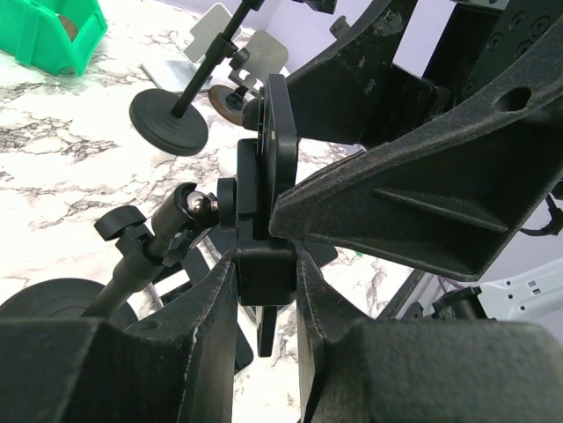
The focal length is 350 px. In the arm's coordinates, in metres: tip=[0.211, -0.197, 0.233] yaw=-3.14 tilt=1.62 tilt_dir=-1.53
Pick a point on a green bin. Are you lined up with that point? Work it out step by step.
Green bin: at (33, 35)
Where the gripper would land if lowered straight down: (268, 259)
Gap right in the image ≈ -0.202 m
Gap up in the image ≈ 0.300 m
Image right, in the arm's axes = (cos(yaw), sin(yaw)) = (cos(-3.14), sin(-3.14)) = (-1.000, -0.002)
Image up, in the arm's axes = (-sin(yaw), cos(yaw)) = (0.002, -1.000)
Move = gap right × image right + gap up × image up = -0.202 × (-1.000, -0.002) + 0.300 × (0.002, -1.000) = (0.203, -0.300) m
Target = tip + move = (0.211, -0.197) + (0.203, -0.300) = (0.414, -0.497) m
Length of the move = √(0.203² + (-0.300)²) = 0.362 m
Lined up (within 0.02 m)? 0.362 ≥ 0.02, so no
